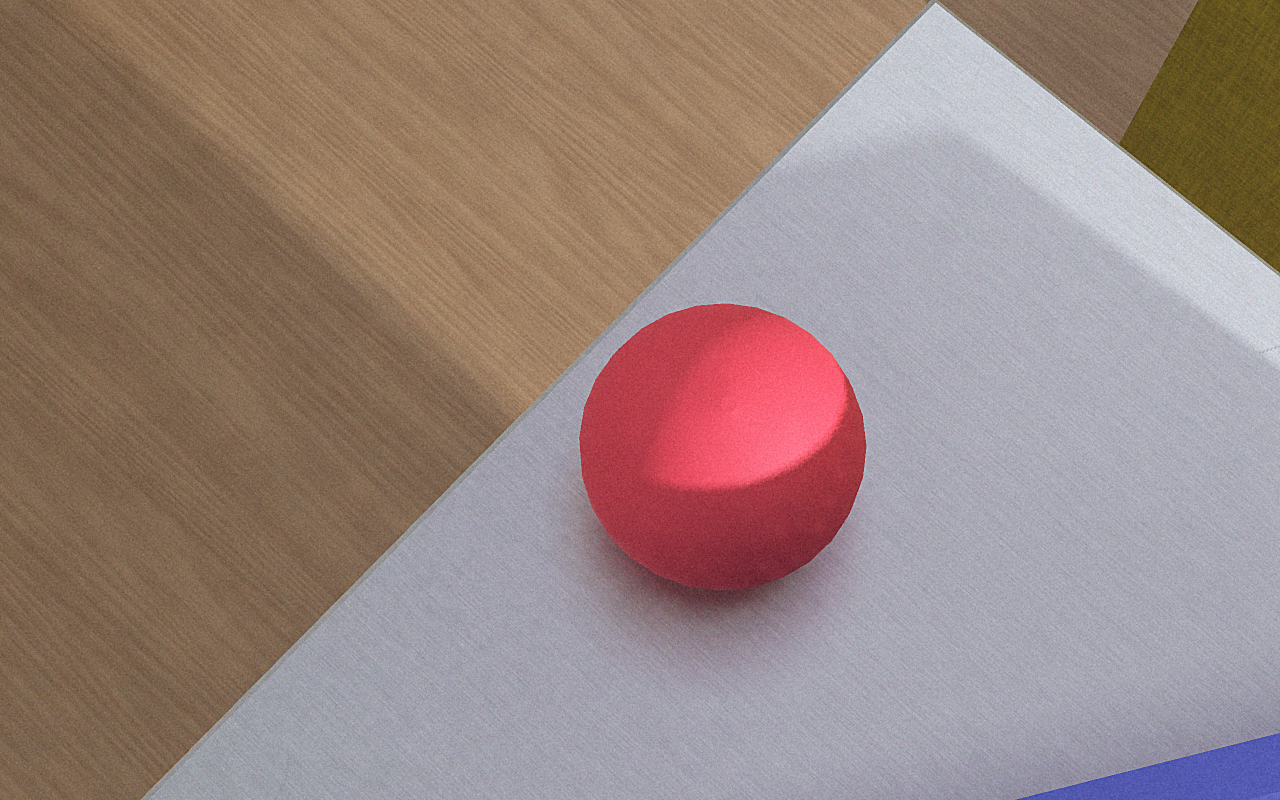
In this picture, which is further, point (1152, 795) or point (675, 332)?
point (675, 332)

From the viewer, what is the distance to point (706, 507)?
45.0 cm

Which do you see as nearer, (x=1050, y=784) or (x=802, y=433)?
(x=802, y=433)

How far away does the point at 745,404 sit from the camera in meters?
0.449

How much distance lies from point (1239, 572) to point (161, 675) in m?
0.953

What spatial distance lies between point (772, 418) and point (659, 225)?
3.219 feet

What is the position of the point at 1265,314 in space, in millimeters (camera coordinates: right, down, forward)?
(168, -23, 530)

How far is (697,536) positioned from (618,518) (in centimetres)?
2.1

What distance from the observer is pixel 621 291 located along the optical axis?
1407 millimetres

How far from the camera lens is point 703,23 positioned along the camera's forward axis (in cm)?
147.1

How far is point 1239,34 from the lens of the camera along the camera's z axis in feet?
3.541

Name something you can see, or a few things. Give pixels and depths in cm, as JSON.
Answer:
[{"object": "ball", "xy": [722, 447], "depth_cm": 44.7}]

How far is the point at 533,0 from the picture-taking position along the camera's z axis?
147.6 cm

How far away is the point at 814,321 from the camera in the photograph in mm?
529

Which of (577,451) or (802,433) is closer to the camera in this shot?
(802,433)

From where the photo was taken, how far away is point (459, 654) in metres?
0.502

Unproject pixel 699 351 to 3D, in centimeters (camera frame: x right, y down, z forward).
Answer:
(1.4, -1.1, 45.7)

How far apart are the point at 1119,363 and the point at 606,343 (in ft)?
0.448
